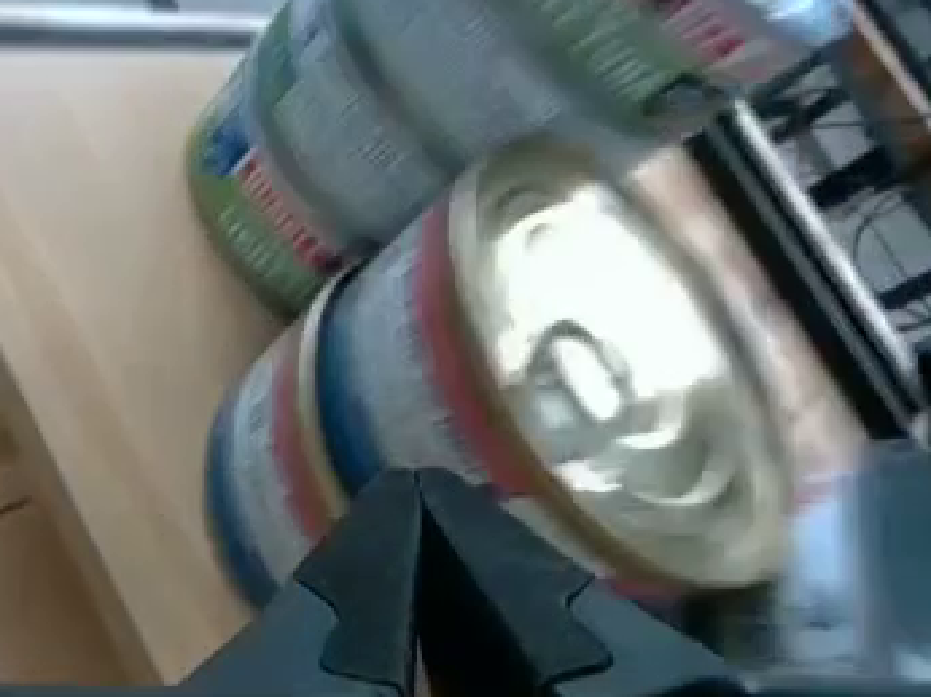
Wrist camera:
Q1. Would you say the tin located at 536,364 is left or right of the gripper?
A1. Should be right.

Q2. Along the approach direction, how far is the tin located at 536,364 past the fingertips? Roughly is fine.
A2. Roughly 4cm.

